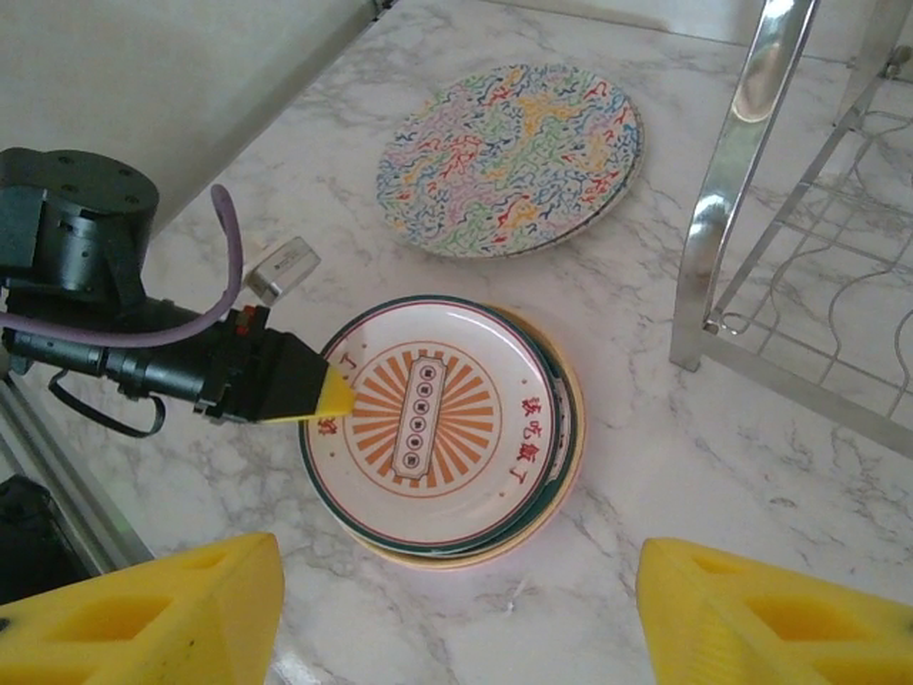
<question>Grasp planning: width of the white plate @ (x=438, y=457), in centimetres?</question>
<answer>Maybe 14.2 centimetres.</answer>
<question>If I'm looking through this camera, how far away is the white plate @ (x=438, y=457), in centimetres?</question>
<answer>The white plate @ (x=438, y=457) sits about 38.9 centimetres away.</answer>
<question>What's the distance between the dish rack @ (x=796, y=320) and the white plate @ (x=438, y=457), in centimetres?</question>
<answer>I get 27.5 centimetres.</answer>
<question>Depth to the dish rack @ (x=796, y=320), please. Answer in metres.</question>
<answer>About 0.401 metres from the camera.</answer>
